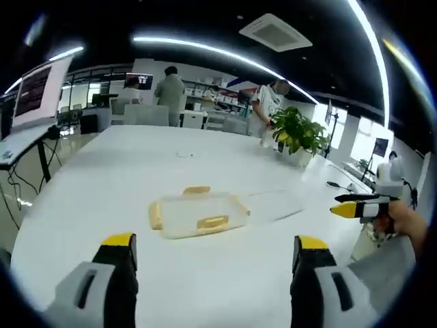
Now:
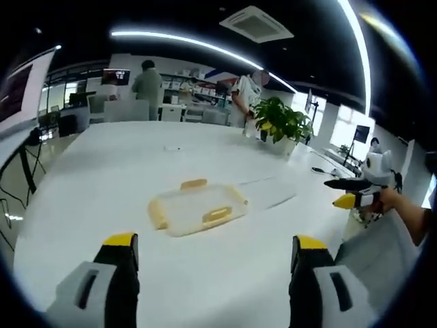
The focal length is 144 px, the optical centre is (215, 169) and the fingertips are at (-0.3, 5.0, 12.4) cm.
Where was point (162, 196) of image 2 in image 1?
[163, 199]
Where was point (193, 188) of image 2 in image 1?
[195, 195]
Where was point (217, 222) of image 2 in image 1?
[213, 229]
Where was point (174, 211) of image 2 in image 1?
[171, 214]
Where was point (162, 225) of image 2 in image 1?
[157, 226]
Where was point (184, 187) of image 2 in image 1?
[187, 192]
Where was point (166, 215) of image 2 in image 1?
[163, 217]
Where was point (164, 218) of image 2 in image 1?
[160, 219]
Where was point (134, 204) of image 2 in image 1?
[136, 204]
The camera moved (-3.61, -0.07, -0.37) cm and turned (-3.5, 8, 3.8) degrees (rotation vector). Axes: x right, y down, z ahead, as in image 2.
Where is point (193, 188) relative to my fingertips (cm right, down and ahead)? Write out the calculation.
Same point in image 1: (195, 195)
Lens distortion: small
With the camera's turn undone = (195, 195) rotated by (3.5, -8, -3.8) degrees = (176, 189)
Disparity in x = 176 − 193 = -17 px
Pixels from centre = 176 − 215 = -39 px
Depth = (focal length × move right − pixels from centre × move ahead) ÷ disparity = (144 × (-3.61) − (-39) × (-0.37)) ÷ (-17) = (-519.84 − 14.43) ÷ (-17) = -534.27 ÷ (-17) = 31.4 cm
Right of the camera = (x − centre x) × depth ÷ focal length = (193 − 215) × 31.4 ÷ 144 = -4.8 cm
Down from the camera = (y − centre y) × depth ÷ focal length = (188 − 169) × 31.4 ÷ 144 = 4.1 cm
From the fingertips = (right, down, depth) − fingertips = (-4.8, 4.1, 31.4) − (-0.3, 5.0, 12.4) = (-4.5, -0.9, 19.0) cm
Would the fingertips close on that exact spot? no
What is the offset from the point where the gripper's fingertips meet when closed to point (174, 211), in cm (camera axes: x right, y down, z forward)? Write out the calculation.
Same point in image 1: (171, 214)
Lens distortion: small
With the camera's turn undone = (171, 214) rotated by (3.5, -8, -3.8) degrees = (152, 210)
Disparity in x = 152 − 174 = -22 px
Pixels from centre = 152 − 215 = -63 px
Depth = (focal length × move right − pixels from centre × move ahead) ÷ disparity = (144 × (-3.61) − (-63) × (-0.37)) ÷ (-22) = (-519.84 − 23.31) ÷ (-22) = -543.15 ÷ (-22) = 24.7 cm
Right of the camera ≈ -7.5 cm
Down from the camera ≈ 7.6 cm
From the fingertips = (right, down, depth) − fingertips = (-7.5, 7.6, 24.7) − (-0.3, 5.0, 12.4) = (-7.2, 2.6, 12.3) cm
Would the fingertips close on that exact spot? no
